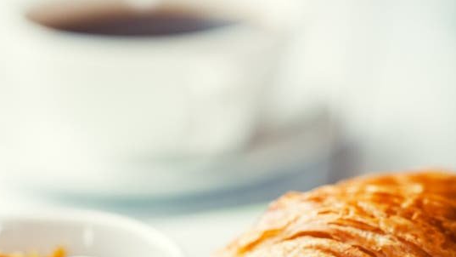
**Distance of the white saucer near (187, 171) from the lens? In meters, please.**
Around 0.723 m.

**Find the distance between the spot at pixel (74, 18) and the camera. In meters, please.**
Around 0.792 m.

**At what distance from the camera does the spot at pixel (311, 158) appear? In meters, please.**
Around 0.749 m.

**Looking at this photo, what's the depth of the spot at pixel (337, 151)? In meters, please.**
Around 0.789 m.

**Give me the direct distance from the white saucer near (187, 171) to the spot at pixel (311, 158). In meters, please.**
Around 0.065 m.

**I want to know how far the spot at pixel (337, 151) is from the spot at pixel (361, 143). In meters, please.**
Around 0.018 m.

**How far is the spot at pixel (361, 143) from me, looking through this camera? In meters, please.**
Around 0.800 m.

